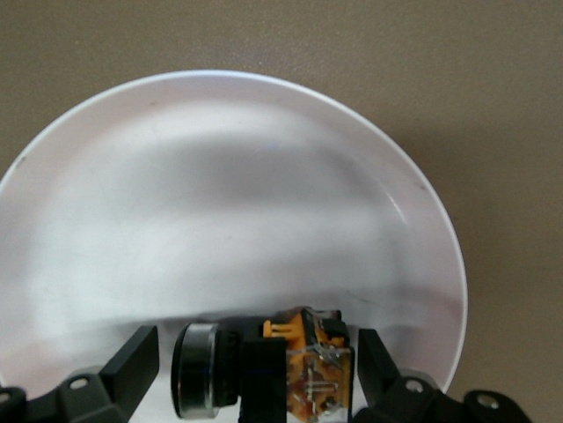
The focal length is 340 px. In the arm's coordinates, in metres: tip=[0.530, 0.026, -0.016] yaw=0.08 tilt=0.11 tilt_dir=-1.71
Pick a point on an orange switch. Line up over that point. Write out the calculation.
Orange switch: pixel (309, 369)
Spot straight below the gripper: (261, 337)
Offset right in the image: about 0.020 m
Offset up in the image: about 0.011 m (measured parallel to the ground, though from here the point appears below the landing spot)
Image right, in the arm's axes = (cos(yaw), sin(yaw)) = (cos(0.08), sin(0.08)) = (0.997, 0.080)
Image up, in the arm's axes = (-sin(yaw), cos(yaw)) = (-0.080, 0.997)
Move = offset right * image right + offset up * image up = 0.020 * (0.997, 0.080) + 0.011 * (-0.080, 0.997) = (0.019, 0.013) m
Target = tip + move = (0.530, 0.026) + (0.019, 0.013) = (0.549, 0.039) m
Distance to move = sqrt(0.019^2 + 0.013^2) = 0.023 m
Lined up to begin with (within 0.02 m)? 0.023 >= 0.02, so no
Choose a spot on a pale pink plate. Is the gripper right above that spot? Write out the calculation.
Pale pink plate: pixel (229, 204)
Spot straight below the gripper: (261, 337)
Offset right in the image: about -0.011 m
Offset up in the image: about 0.068 m
Image right, in the arm's axes = (cos(yaw), sin(yaw)) = (cos(0.08), sin(0.08)) = (0.997, 0.080)
Image up, in the arm's axes = (-sin(yaw), cos(yaw)) = (-0.080, 0.997)
Move = offset right * image right + offset up * image up = -0.011 * (0.997, 0.080) + 0.068 * (-0.080, 0.997) = (-0.016, 0.067) m
Target = tip + move = (0.530, 0.026) + (-0.016, 0.067) = (0.514, 0.093) m
Distance to move = sqrt((-0.016)^2 + 0.067^2) = 0.069 m
Lined up (within 0.02 m)? 0.069 >= 0.02, so no
